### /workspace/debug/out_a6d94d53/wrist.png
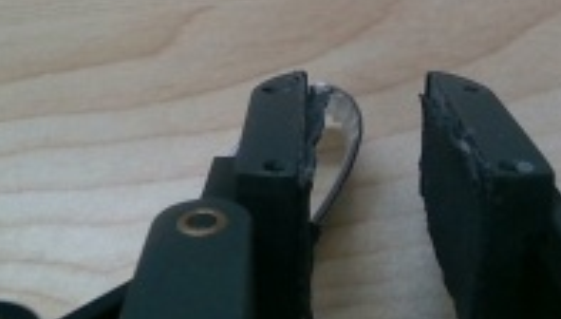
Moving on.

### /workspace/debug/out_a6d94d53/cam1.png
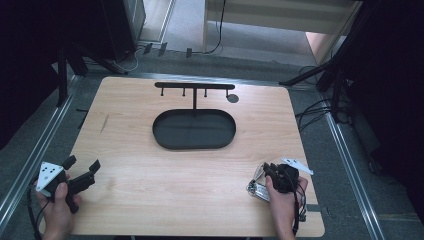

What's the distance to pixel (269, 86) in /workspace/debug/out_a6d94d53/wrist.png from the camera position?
97 mm

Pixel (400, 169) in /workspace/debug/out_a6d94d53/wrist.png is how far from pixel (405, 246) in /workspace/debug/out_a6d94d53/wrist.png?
16 mm

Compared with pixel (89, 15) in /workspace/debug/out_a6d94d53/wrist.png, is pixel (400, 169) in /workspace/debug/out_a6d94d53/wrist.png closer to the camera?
yes

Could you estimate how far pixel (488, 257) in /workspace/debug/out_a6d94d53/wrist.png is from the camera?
74 mm

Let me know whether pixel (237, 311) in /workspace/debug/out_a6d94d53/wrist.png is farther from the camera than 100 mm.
no

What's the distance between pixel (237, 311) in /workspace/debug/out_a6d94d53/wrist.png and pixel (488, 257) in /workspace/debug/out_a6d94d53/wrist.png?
33 mm

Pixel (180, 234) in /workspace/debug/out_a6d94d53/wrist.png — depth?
70 mm

